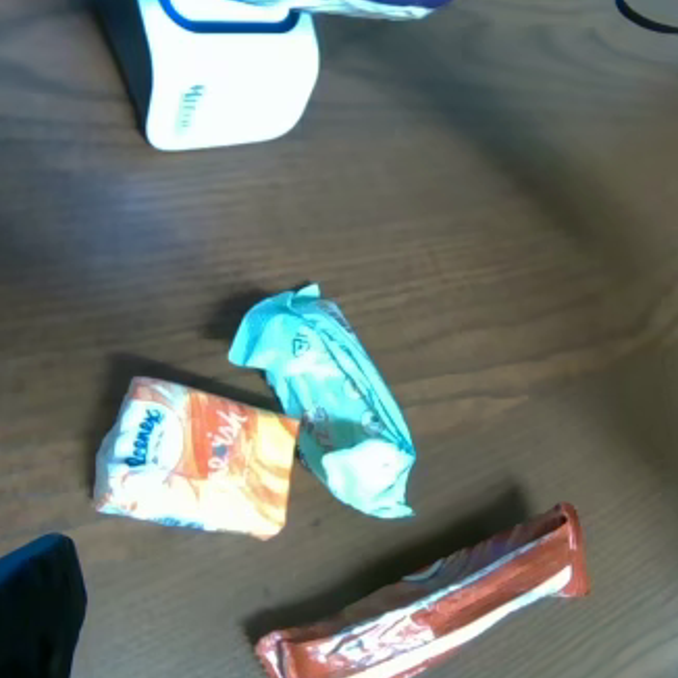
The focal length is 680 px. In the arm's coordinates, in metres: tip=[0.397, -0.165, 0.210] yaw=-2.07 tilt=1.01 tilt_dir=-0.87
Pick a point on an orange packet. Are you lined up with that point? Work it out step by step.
Orange packet: pixel (194, 462)
Where the gripper would land, going straight down: (117, 630)
Gap right in the picture ≈ 0.013 m
Gap up in the picture ≈ 0.062 m
Picture right, in the arm's axes = (cos(yaw), sin(yaw)) = (cos(-2.07), sin(-2.07)) = (-0.479, -0.878)
Picture up, in the arm's axes = (-sin(yaw), cos(yaw)) = (0.878, -0.479)
Move = gap right × picture right + gap up × picture up = 0.013 × (-0.479, -0.878) + 0.062 × (0.878, -0.479) = (0.048, -0.041) m
New position = tip + move = (0.397, -0.165) + (0.048, -0.041) = (0.445, -0.206) m
Length of the move = √(0.048² + (-0.041)²) = 0.063 m
Lined up (within 0.02 m)? 0.063 ≥ 0.02, so no
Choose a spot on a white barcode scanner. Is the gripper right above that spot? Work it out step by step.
White barcode scanner: pixel (217, 55)
Where the gripper would land, going straight down: (117, 630)
Gap right in the picture ≈ -0.013 m (as if seen from straight overhead; perspective puts the point's pixel right of the landing spot)
Gap up in the picture ≈ 0.243 m
Picture right, in the arm's axes = (cos(yaw), sin(yaw)) = (cos(-2.07), sin(-2.07)) = (-0.479, -0.878)
Picture up, in the arm's axes = (-sin(yaw), cos(yaw)) = (0.878, -0.479)
Move = gap right × picture right + gap up × picture up = -0.013 × (-0.479, -0.878) + 0.243 × (0.878, -0.479) = (0.220, -0.105) m
New position = tip + move = (0.397, -0.165) + (0.220, -0.105) = (0.617, -0.270) m
Length of the move = √(0.220² + (-0.105)²) = 0.244 m
Lined up (within 0.02 m)? 0.244 ≥ 0.02, so no
